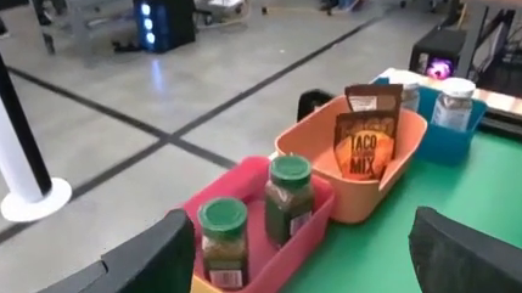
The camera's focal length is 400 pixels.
The scene depth at the dark green jar at (290, 197) is 0.411 metres.
The true width of the green cap at (222, 212) is 0.042 metres.
The range from the camera to the pink tray is 0.375 metres.
